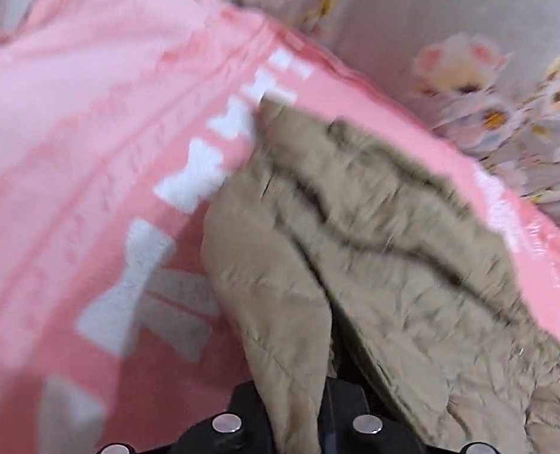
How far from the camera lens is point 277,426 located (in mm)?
79

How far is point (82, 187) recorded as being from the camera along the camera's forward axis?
0.278 meters

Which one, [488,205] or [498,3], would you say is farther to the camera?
[488,205]

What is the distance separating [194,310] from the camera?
10.06 inches

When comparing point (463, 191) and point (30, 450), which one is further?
point (463, 191)

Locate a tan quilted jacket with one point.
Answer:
(417, 287)

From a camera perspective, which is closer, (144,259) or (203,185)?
(144,259)

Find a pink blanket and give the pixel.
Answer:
(0, 228)

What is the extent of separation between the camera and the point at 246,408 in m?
0.085

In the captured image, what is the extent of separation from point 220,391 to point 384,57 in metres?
0.728

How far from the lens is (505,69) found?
63.3 centimetres

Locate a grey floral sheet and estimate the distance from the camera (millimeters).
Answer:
(535, 21), 527 millimeters

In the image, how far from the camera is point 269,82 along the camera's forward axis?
0.611 metres

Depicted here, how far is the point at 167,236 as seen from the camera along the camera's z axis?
0.291 meters

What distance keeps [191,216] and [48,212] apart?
12.7 centimetres

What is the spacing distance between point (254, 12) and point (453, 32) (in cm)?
41.4

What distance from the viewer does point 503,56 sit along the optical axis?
0.609m

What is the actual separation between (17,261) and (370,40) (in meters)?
0.735

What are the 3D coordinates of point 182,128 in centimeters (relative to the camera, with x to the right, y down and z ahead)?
(-11.4, -11.6, 40.7)

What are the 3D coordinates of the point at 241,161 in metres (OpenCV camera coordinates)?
(-0.045, -0.076, 0.415)
